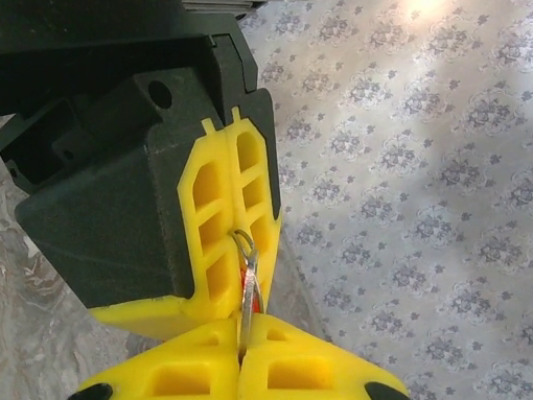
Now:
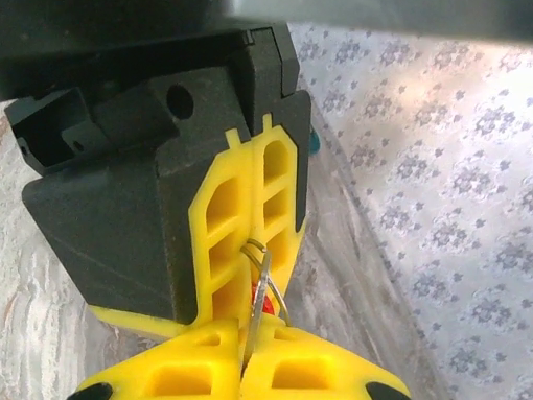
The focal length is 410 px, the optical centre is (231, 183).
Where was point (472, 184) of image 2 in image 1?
[399, 159]
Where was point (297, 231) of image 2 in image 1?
moved
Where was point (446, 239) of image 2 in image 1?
[374, 211]
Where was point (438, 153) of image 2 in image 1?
[370, 129]
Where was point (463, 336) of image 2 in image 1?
[385, 299]
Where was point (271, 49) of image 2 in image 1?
moved
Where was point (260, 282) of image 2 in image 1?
moved
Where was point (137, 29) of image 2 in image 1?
moved
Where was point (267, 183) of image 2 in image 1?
moved
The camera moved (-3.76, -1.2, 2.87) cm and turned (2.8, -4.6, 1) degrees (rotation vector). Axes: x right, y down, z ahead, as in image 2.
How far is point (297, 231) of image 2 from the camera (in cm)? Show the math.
Same point in image 1: it moved, so can't triangulate
Depth by eye: about 11.4 cm
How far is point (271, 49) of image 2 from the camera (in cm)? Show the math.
Same point in image 1: it moved, so can't triangulate
Depth by eye: about 8.8 cm
